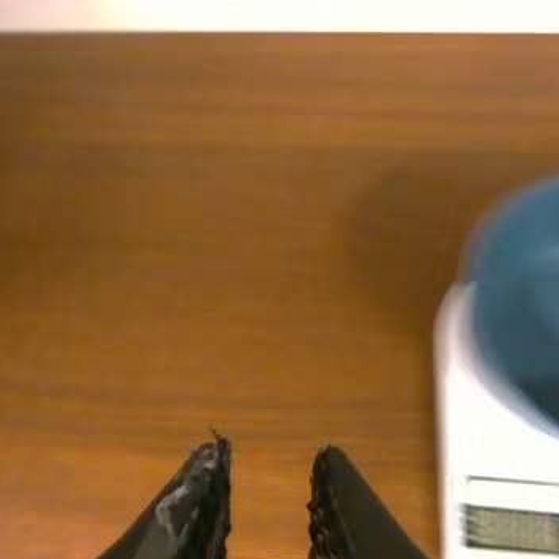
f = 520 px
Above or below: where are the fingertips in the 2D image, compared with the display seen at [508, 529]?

The fingertips appear above the display seen at [508, 529] in the 2D image.

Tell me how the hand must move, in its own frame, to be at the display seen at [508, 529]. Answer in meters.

It's 0.138m right, 0.194m down and 0.144m forward in the gripper's frame.

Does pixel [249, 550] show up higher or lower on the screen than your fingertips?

Pixel [249, 550] is lower in the 2D image.

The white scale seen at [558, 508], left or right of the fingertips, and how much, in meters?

Close to 0.168m right.

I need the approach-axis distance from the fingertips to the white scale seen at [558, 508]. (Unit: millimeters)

150mm in the pointing direction.

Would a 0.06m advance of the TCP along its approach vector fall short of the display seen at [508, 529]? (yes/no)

yes

